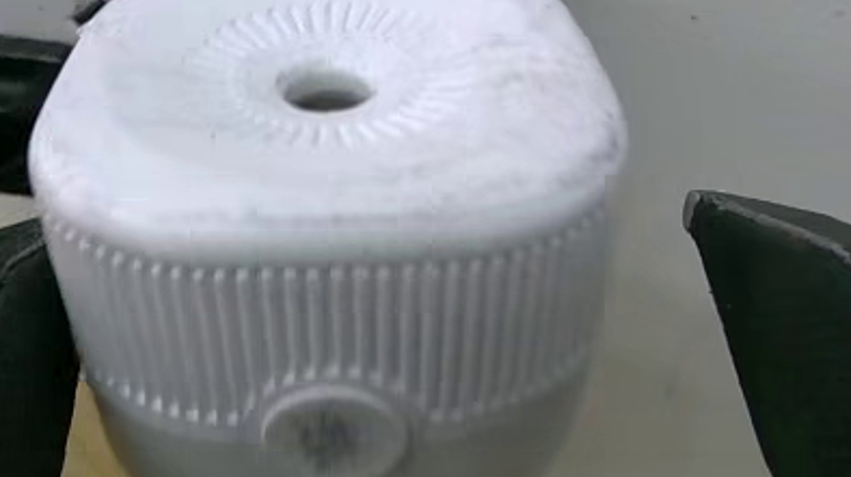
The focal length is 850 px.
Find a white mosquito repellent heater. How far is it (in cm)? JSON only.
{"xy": [325, 165], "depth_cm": 7.1}
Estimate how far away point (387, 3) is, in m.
0.10
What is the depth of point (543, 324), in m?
0.07
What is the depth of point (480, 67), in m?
0.08
